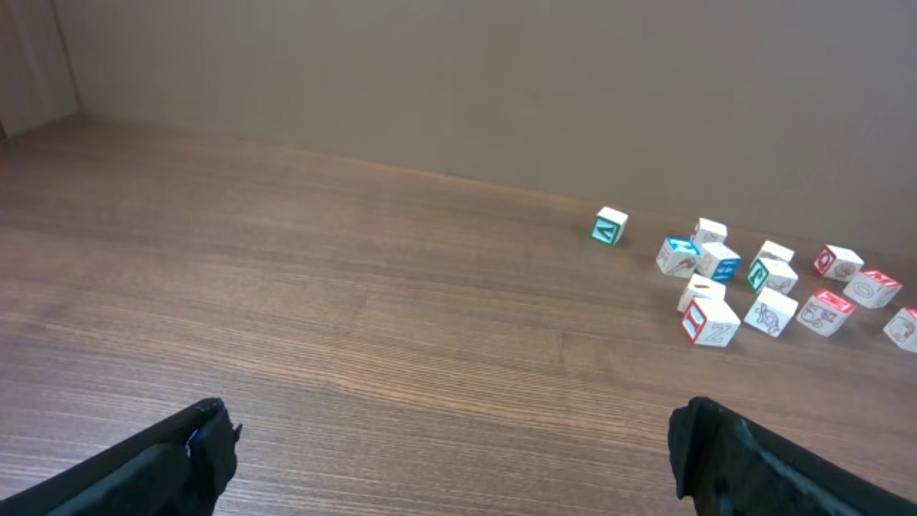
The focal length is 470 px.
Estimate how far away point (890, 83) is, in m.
0.512
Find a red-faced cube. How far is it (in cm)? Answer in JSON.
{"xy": [874, 287], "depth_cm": 49.0}
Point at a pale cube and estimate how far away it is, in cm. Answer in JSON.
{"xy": [711, 321], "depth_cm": 38.7}
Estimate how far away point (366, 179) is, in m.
0.569
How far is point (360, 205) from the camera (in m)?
0.516
